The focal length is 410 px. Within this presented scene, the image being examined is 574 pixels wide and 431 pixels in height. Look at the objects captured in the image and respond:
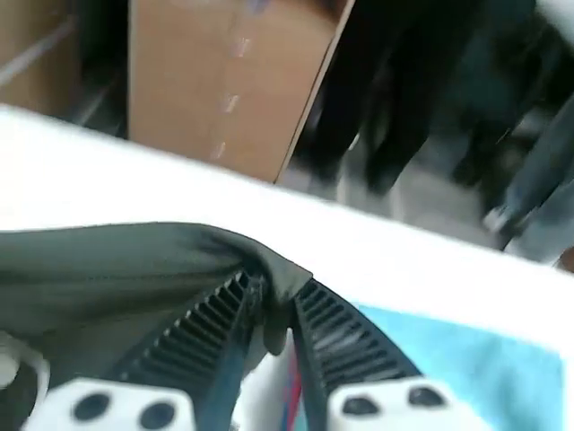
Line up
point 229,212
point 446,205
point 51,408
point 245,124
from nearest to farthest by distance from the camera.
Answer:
point 51,408 → point 229,212 → point 245,124 → point 446,205

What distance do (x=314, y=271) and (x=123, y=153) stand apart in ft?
0.73

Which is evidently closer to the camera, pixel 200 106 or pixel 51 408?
pixel 51 408

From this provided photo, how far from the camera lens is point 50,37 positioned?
1215 millimetres

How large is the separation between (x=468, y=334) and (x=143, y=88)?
1.06 m

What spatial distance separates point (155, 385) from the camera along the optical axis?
0.08m

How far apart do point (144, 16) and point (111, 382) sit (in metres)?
1.07

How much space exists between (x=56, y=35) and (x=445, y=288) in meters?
1.33

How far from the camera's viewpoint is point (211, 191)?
16.07 inches

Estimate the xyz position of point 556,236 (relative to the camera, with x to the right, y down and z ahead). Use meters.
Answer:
(0.931, 0.092, 1.386)

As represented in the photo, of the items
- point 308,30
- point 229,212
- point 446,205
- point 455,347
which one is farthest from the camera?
point 446,205

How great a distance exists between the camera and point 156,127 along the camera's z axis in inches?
47.97

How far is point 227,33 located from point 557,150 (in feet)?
3.81

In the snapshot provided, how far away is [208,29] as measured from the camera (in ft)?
3.27

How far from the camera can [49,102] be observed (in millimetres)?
1309

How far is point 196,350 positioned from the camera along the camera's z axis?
0.09 metres

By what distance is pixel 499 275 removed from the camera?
43.6cm

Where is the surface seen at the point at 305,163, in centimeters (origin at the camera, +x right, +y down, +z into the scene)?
(9.1, -17.7, 158.1)

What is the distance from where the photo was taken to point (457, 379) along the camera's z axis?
10.83 inches

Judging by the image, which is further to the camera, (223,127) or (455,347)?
(223,127)

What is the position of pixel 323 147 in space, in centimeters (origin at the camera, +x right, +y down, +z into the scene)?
(15.1, -22.4, 148.0)

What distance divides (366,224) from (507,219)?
1.43 meters

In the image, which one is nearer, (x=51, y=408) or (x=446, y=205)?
(x=51, y=408)
